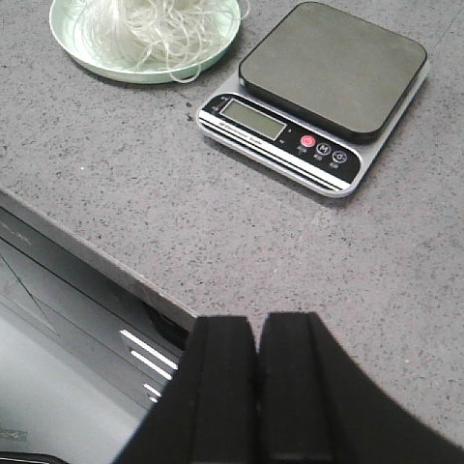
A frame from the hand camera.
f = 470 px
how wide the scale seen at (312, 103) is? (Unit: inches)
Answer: about 5.6 in
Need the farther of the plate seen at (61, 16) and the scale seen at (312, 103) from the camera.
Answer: the plate
